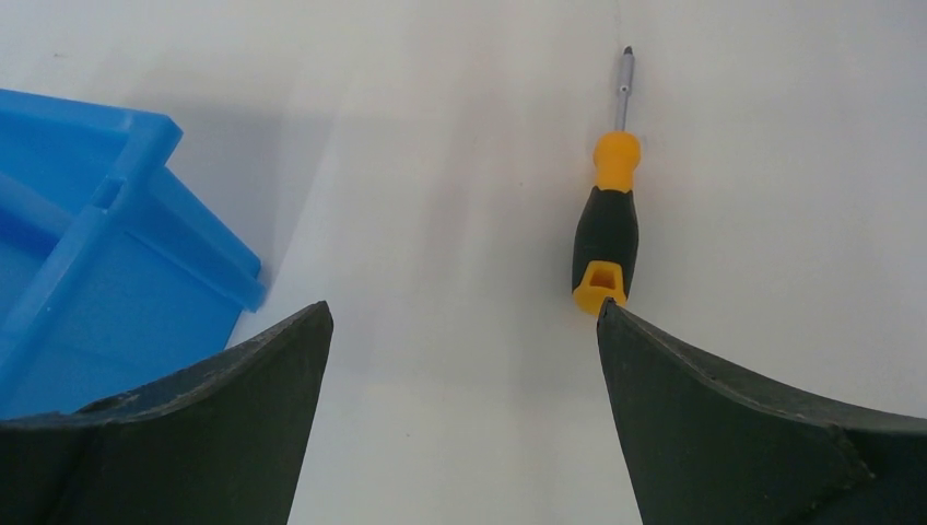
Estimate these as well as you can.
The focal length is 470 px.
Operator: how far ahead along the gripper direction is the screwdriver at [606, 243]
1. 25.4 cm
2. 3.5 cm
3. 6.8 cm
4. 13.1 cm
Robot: 3. 6.8 cm
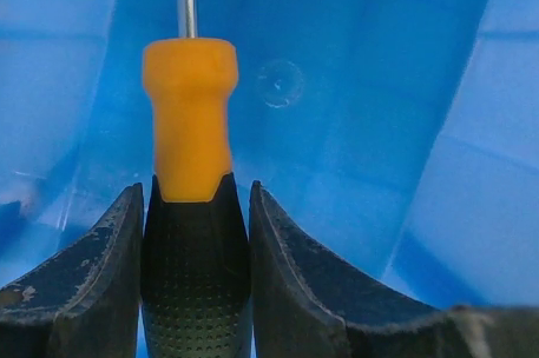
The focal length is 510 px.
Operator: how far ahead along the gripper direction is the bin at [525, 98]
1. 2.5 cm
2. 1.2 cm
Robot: 1. 2.5 cm
